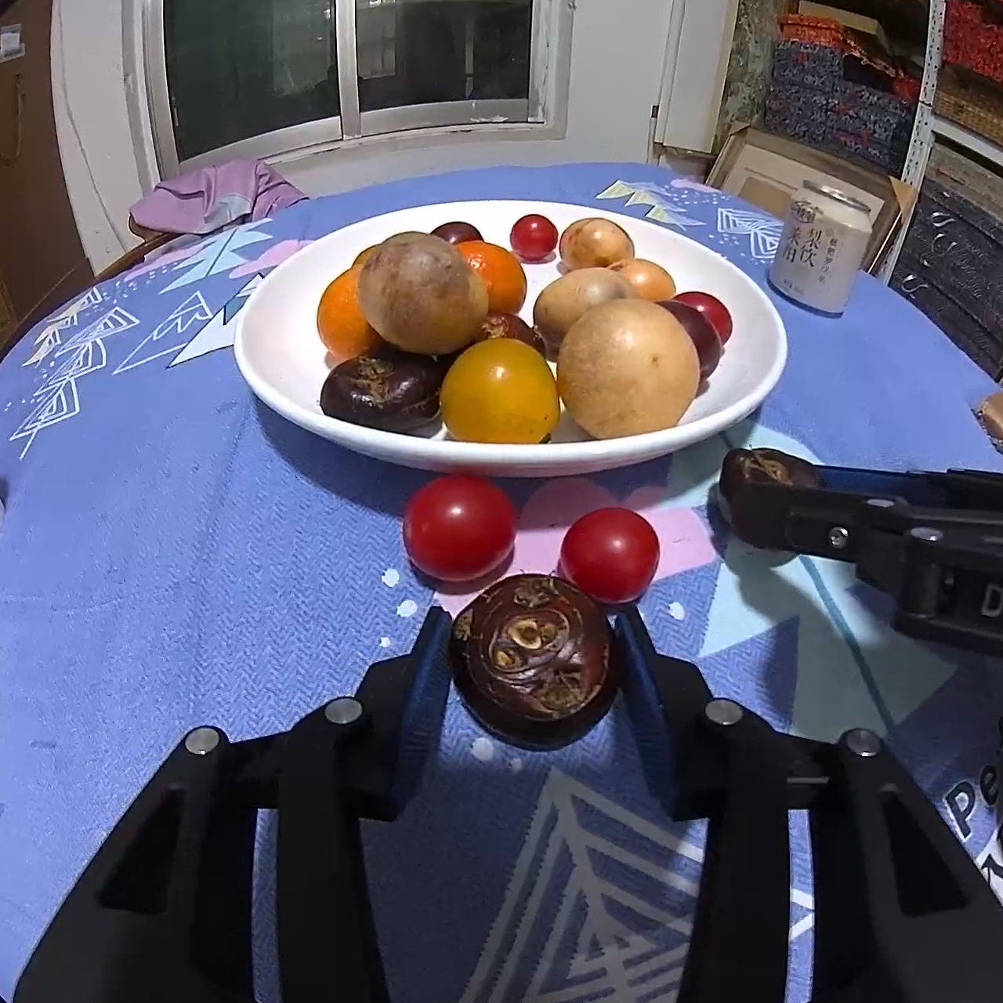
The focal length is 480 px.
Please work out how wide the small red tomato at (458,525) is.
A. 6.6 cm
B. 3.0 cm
B. 3.0 cm
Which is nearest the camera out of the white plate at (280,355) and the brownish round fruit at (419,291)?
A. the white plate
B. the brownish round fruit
B. the brownish round fruit
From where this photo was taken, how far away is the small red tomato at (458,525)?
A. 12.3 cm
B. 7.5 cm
A. 12.3 cm
